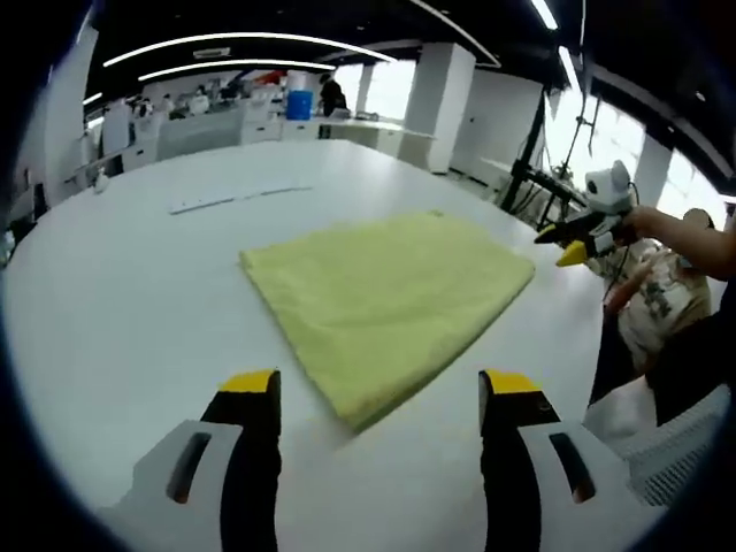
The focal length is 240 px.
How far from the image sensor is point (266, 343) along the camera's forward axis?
177mm

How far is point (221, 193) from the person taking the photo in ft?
1.261

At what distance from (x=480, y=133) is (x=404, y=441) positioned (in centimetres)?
529.0

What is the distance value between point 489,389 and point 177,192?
0.595 m

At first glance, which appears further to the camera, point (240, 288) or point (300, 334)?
point (240, 288)

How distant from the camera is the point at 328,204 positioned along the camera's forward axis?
1.333 feet

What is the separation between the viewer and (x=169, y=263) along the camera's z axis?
0.216m

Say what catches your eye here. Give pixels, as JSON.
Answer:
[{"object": "white table", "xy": [138, 311]}]

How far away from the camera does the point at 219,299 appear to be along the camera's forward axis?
0.652ft

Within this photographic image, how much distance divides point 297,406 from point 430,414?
0.313 feet

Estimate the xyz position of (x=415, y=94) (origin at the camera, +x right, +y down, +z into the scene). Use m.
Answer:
(0.699, -3.266, 3.634)

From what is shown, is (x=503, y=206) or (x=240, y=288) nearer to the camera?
(x=240, y=288)

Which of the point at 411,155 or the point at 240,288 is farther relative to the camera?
the point at 411,155

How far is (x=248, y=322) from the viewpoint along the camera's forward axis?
0.188m

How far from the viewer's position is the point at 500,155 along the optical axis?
13.014ft

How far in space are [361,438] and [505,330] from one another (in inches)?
7.40

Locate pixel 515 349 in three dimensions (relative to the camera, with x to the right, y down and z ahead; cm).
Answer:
(14.3, 8.1, 21.6)

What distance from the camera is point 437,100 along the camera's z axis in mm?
3398
